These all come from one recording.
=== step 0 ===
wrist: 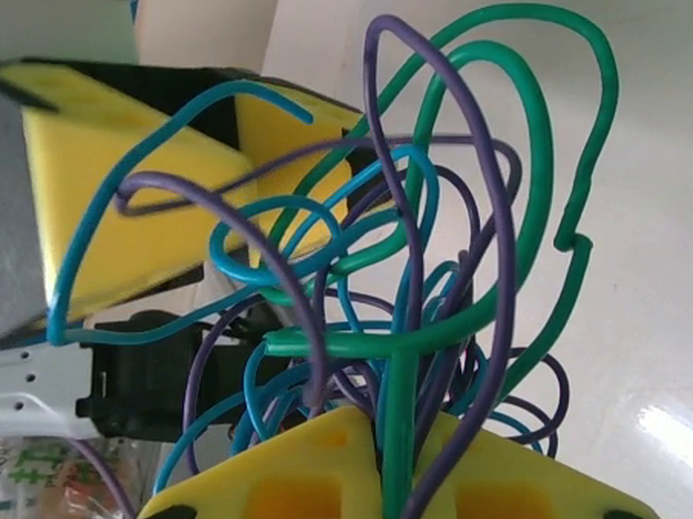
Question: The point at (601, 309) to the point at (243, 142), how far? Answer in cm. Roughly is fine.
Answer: 16 cm

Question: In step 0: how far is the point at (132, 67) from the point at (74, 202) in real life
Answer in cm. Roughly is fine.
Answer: 7 cm

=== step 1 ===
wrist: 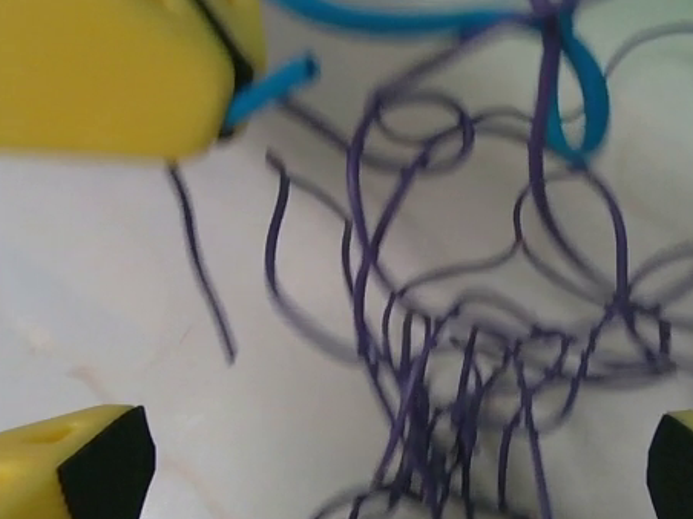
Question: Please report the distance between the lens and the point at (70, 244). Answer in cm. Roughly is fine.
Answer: 23 cm

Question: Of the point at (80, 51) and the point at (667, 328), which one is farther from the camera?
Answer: The point at (667, 328)

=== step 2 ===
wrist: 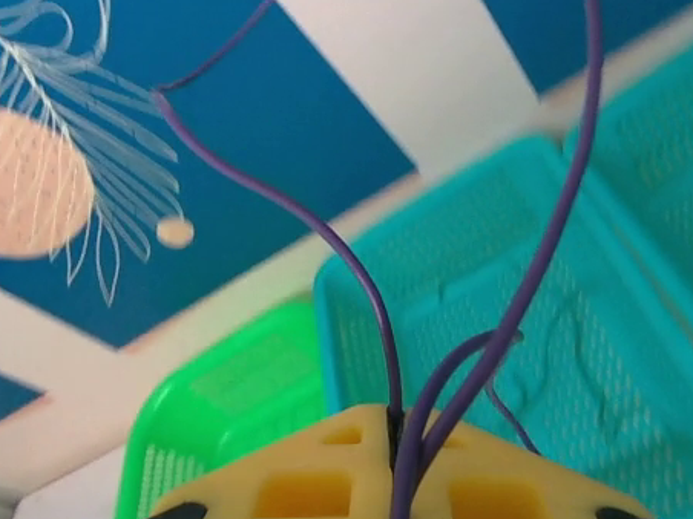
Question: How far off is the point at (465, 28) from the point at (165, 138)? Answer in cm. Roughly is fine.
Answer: 26 cm

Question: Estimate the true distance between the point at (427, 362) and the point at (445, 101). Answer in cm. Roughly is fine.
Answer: 25 cm

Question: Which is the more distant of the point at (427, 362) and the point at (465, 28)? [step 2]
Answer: The point at (427, 362)

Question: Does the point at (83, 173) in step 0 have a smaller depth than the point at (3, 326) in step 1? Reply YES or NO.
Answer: YES

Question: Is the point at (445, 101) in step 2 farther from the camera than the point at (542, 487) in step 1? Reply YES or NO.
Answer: YES

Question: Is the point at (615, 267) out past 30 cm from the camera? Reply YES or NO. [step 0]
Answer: NO

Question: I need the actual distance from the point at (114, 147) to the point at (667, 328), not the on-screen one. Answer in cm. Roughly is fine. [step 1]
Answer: 14 cm

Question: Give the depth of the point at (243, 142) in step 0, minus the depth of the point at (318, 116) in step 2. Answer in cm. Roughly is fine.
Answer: -33 cm

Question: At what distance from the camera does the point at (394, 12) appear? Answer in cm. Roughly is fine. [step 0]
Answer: 41 cm

